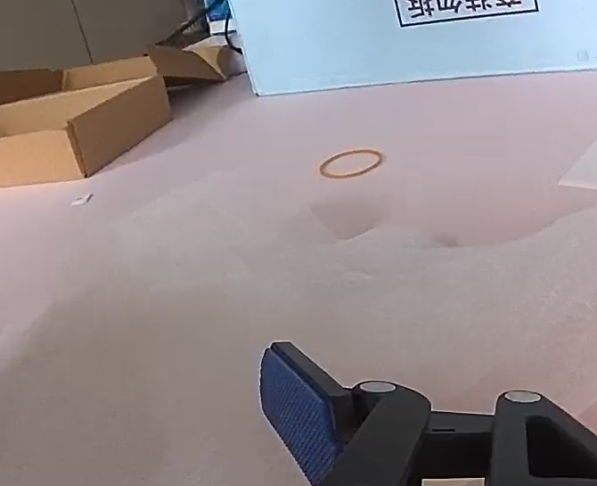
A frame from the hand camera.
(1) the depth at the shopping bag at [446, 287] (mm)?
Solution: Roughly 279 mm.
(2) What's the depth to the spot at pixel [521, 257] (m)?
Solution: Roughly 0.287 m.
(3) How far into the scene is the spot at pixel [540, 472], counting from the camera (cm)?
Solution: Roughly 8.7 cm.
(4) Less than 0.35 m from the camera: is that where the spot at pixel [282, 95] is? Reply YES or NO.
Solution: NO.
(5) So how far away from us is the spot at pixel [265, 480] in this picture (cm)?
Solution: Roughly 20.0 cm.
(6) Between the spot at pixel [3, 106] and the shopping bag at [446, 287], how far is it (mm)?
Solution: Roughly 646 mm.
